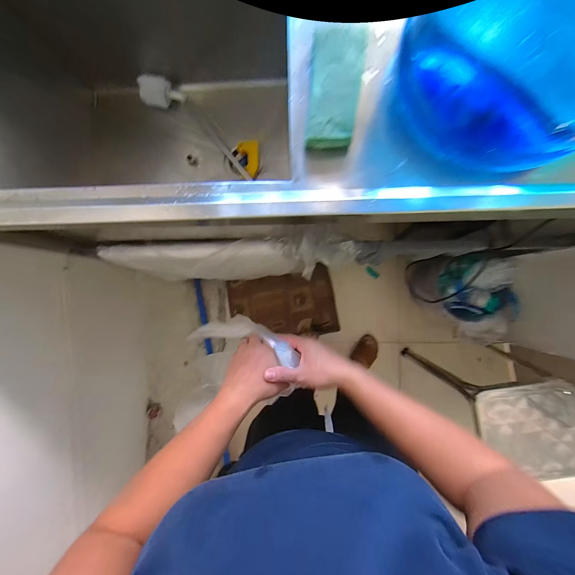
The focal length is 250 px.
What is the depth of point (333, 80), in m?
0.311
